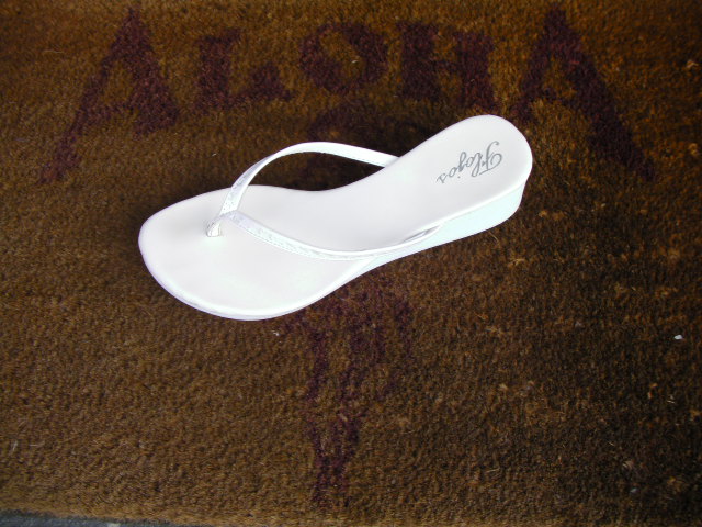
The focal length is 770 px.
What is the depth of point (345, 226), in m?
0.45
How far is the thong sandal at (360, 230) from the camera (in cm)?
47.6
